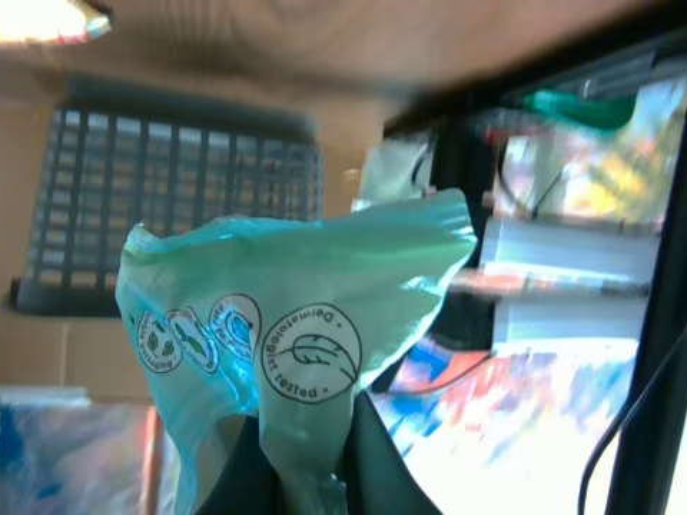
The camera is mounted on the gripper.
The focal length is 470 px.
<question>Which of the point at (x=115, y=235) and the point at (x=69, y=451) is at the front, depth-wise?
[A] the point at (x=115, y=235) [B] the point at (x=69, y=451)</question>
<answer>A</answer>
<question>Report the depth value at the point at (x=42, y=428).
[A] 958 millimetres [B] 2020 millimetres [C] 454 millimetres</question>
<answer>A</answer>
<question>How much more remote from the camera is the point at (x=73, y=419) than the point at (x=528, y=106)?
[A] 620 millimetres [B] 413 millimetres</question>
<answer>A</answer>
